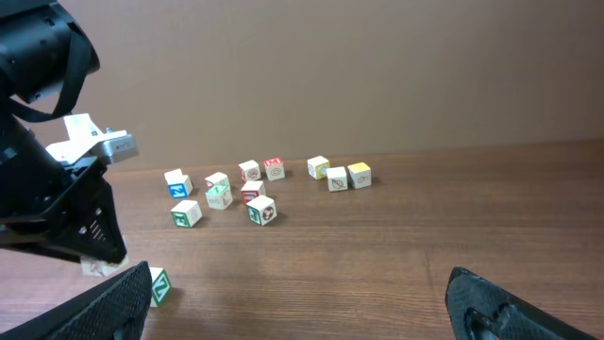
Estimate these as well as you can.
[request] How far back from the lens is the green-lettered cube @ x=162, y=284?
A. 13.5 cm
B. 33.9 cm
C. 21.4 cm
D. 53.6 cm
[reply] B. 33.9 cm
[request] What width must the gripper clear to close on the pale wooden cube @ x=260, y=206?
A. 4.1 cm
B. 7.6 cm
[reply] A. 4.1 cm
